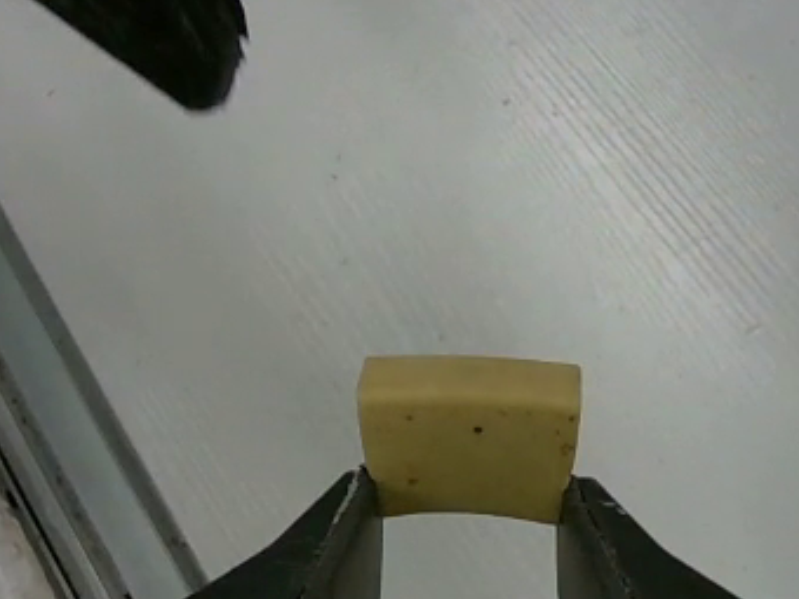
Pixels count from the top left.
Query: 13mm of clearance, enough for the yellow eraser?
1) Yes
2) No
Result: 2
